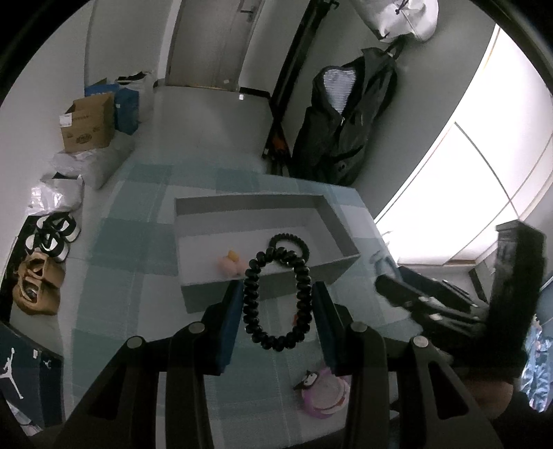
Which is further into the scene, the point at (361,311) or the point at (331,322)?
The point at (361,311)
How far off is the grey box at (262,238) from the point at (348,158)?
377 mm
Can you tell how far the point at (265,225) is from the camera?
276 mm
